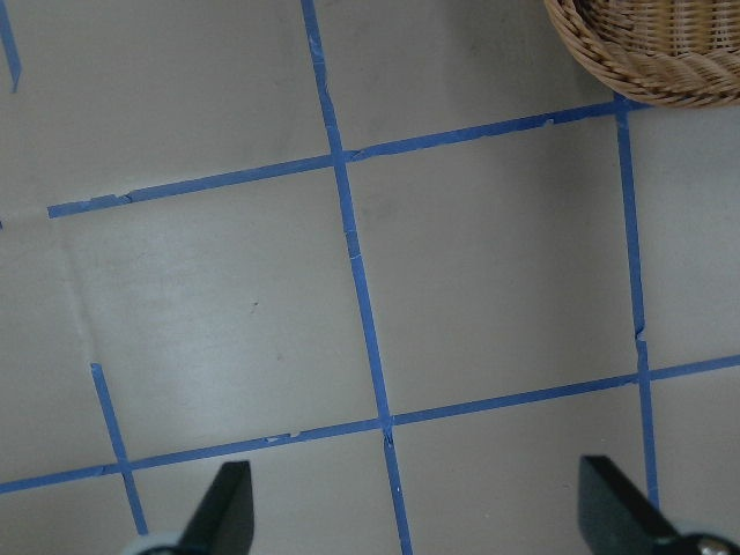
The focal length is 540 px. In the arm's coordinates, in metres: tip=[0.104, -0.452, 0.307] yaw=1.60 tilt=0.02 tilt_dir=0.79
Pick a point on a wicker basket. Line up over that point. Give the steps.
Wicker basket: pixel (664, 52)
Where the gripper would land: (385, 304)
Gap right in the image ≈ 0.221 m
Gap up in the image ≈ 0.198 m
Image right, in the arm's axes = (cos(yaw), sin(yaw)) = (cos(1.60), sin(1.60)) = (-0.029, 1.000)
Image up, in the arm's axes = (-sin(yaw), cos(yaw)) = (-1.000, -0.029)
Move = gap right · image right + gap up · image up = 0.221 · (-0.029, 1.000) + 0.198 · (-1.000, -0.029) = (-0.204, 0.215) m
New position = tip + move = (0.104, -0.452) + (-0.204, 0.215) = (-0.100, -0.237) m
Distance to move = √((-0.204)² + 0.215²) = 0.296 m
Lined up before the move (within 0.02 m)? 0.296 ≥ 0.02, so no
